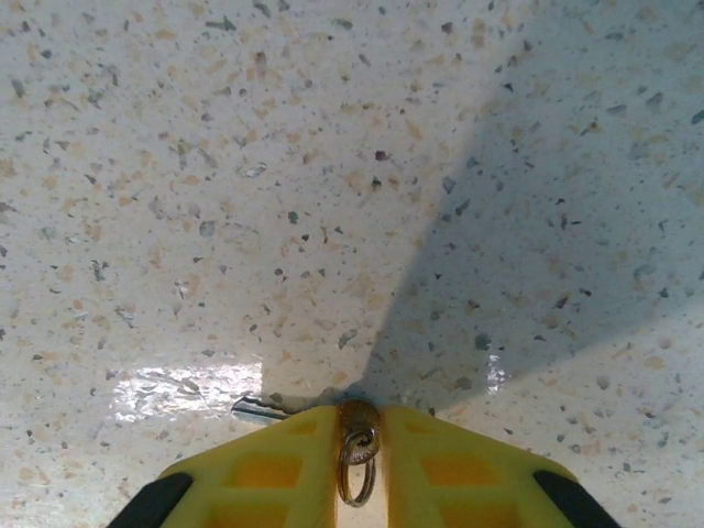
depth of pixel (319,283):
0.090 meters
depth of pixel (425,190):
0.085 meters
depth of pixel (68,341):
0.094 meters
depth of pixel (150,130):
0.084 meters
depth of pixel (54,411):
0.099 meters
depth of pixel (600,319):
0.089 meters
